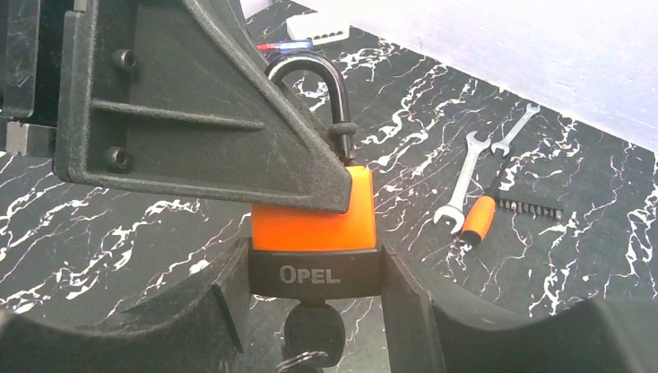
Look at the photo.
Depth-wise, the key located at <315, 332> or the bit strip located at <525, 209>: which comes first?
key
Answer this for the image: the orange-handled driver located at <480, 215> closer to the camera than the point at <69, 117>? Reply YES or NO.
NO.
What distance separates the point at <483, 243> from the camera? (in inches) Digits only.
17.6
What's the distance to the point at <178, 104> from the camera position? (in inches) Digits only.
4.7
